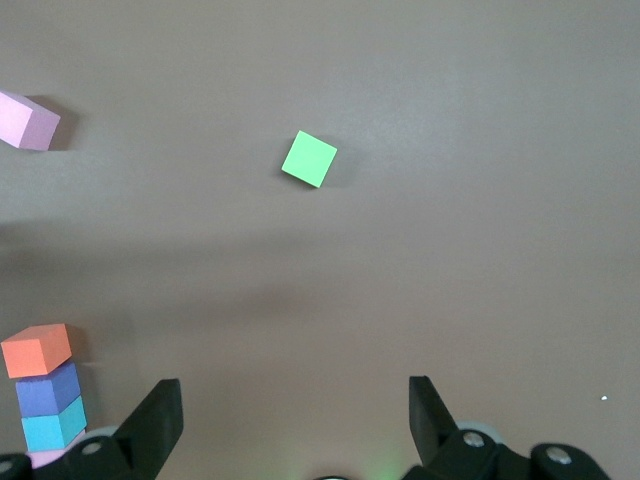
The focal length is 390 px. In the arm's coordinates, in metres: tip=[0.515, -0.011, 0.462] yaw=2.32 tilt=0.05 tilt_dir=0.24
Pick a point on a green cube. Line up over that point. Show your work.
Green cube: at (307, 162)
Spot straight below the gripper: (319, 233)
Gap right in the image ≈ -0.014 m
Gap up in the image ≈ 0.110 m
Image right, in the arm's axes = (cos(yaw), sin(yaw)) = (cos(2.32), sin(2.32)) = (-0.681, 0.732)
Image up, in the arm's axes = (-sin(yaw), cos(yaw)) = (-0.732, -0.681)
Move = gap right × image right + gap up × image up = -0.014 × (-0.681, 0.732) + 0.110 × (-0.732, -0.681) = (-0.071, -0.085) m
Target = tip + move = (0.515, -0.011) + (-0.071, -0.085) = (0.444, -0.096) m
Distance to move = √((-0.071)² + (-0.085)²) = 0.111 m
Lined up already (within 0.02 m)? 0.111 ≥ 0.02, so no
